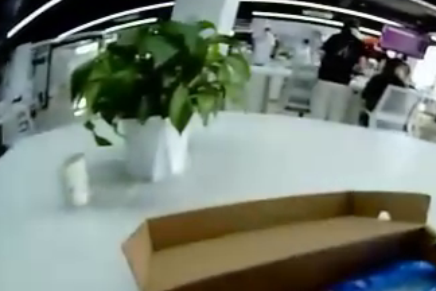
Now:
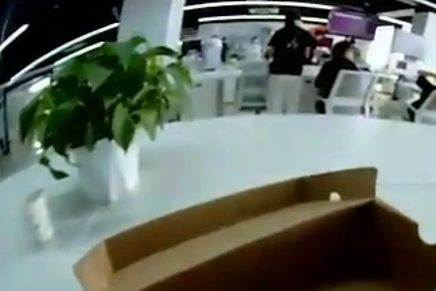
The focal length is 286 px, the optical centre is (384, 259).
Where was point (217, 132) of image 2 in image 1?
[261, 128]
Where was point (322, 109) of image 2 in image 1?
[365, 122]
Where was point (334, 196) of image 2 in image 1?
[383, 215]
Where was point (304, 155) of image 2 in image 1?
[351, 168]
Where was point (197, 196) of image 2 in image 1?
[242, 190]
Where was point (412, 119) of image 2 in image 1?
out of view
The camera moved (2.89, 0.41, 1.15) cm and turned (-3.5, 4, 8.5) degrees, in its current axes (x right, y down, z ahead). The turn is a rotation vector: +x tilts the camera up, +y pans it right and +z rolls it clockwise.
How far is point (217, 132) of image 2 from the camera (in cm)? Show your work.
In image 1: (261, 128)
Lens distortion: too large to triangulate
Depth ~ 67.1 cm
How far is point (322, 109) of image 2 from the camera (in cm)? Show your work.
In image 1: (365, 122)
Lens distortion: too large to triangulate
Depth ~ 249.5 cm
